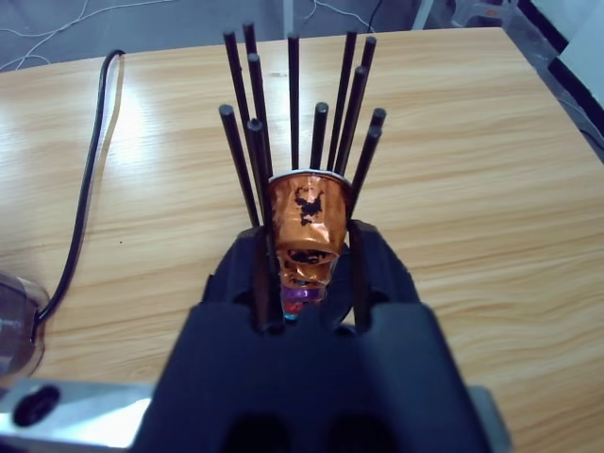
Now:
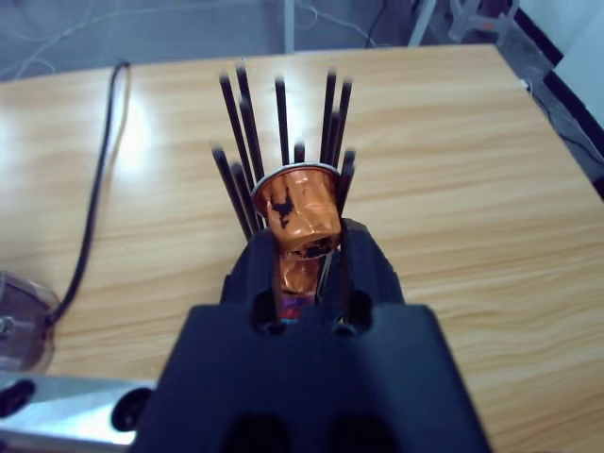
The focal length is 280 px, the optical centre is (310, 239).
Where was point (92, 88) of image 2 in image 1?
[84, 77]
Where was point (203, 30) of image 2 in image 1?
[201, 22]
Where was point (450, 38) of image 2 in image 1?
[453, 24]
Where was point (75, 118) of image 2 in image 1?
[66, 108]
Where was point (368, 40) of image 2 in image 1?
[369, 28]
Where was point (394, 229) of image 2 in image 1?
[402, 219]
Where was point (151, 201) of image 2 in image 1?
[145, 192]
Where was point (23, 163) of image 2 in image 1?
[13, 156]
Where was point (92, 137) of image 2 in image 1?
[83, 127]
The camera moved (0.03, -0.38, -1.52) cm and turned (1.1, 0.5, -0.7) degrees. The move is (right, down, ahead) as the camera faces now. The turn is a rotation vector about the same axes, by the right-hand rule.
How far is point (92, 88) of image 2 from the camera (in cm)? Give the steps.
Match in image 1: (84, 77)
Lens distortion: small
Without the rotation = (84, 77) rotated by (-1.1, -0.5, 0.7) degrees = (84, 80)
Parallax in x = 84 - 92 = -8 px, too small to triangulate
Depth by eye ≈ 37.8 cm
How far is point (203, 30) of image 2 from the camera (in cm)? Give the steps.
Match in image 1: (201, 22)
Lens distortion: small
Without the rotation = (201, 22) rotated by (-1.1, -0.5, 0.7) degrees = (202, 28)
Parallax in y = 28 - 30 = -2 px, too small to triangulate
Depth by eye ≈ 170.9 cm
